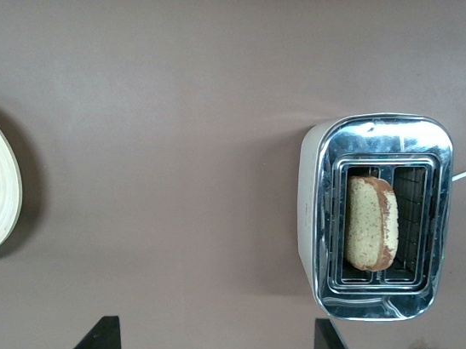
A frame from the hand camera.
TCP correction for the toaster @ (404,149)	7.4 in to the right; 3.9 in up
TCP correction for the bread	5.9 in to the right; 0.3 in up
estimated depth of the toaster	14.0 in
